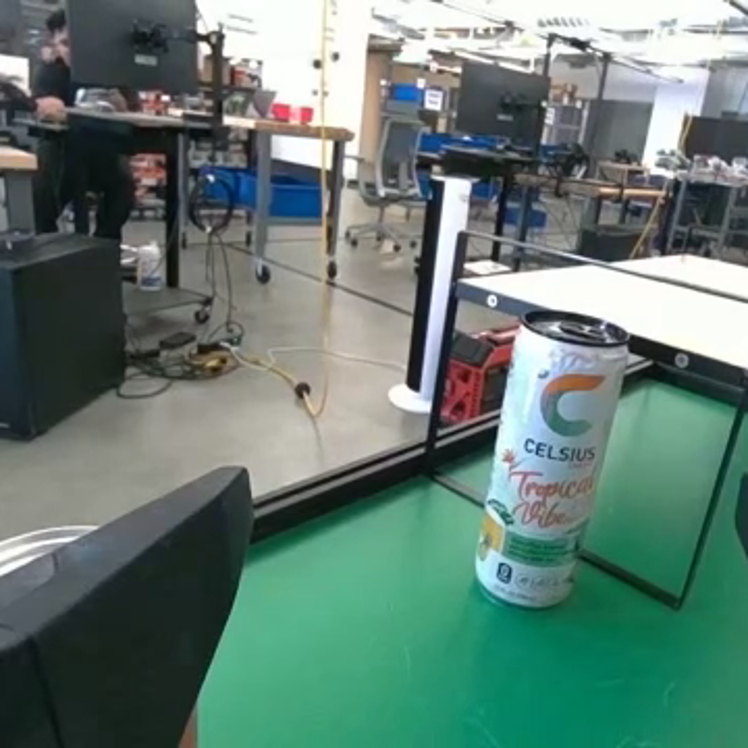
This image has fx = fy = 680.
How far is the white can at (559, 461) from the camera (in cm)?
34.6
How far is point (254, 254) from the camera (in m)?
3.598
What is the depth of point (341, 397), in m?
2.587
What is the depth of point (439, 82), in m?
4.173
